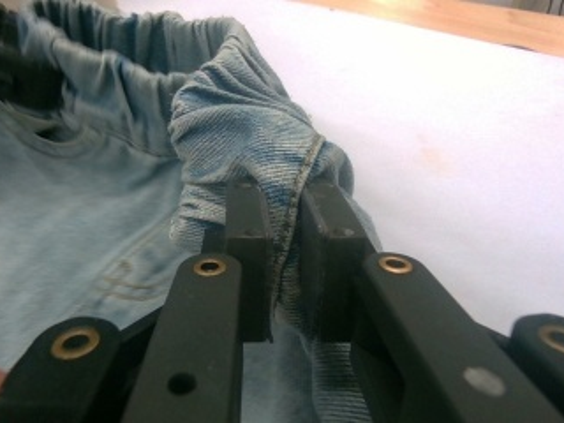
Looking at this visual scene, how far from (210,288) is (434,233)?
160 mm

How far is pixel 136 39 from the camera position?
0.191 meters

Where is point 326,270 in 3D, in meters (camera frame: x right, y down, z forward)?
(0.009, 0.012, 0.081)

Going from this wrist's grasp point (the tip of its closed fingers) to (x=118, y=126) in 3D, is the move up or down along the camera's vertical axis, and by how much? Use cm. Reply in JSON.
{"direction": "up", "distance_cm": 5.2}

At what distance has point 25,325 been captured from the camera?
0.569 feet

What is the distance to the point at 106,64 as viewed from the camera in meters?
0.176

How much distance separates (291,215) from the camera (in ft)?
0.340

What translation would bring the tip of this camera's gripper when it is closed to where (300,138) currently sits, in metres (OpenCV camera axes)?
(0.006, -0.029, 0.006)

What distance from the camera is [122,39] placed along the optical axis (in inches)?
7.64

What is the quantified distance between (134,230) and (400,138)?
0.548ft

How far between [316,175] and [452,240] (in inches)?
4.49

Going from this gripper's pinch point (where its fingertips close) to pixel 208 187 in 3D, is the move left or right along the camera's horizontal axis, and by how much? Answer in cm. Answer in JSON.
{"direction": "left", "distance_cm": 2.4}

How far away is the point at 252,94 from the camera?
152 mm

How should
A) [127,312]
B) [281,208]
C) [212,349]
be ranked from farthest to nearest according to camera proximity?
[127,312]
[281,208]
[212,349]

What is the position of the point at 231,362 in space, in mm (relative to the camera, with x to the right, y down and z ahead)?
(-7, 20, 51)

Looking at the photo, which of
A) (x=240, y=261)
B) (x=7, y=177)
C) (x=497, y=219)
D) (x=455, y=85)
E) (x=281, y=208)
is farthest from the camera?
(x=455, y=85)

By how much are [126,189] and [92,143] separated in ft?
0.147

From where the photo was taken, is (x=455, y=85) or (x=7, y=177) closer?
(x=7, y=177)

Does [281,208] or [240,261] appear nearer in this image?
[240,261]

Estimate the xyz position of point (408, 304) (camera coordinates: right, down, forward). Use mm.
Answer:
(21, 15, 65)

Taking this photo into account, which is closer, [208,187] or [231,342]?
[231,342]

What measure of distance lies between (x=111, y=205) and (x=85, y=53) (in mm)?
77

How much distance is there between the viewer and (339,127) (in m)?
0.255

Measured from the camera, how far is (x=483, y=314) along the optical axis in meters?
0.171

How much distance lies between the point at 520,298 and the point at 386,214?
0.069 m

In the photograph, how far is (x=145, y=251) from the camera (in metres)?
0.184

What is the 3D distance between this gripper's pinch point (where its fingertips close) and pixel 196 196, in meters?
0.034
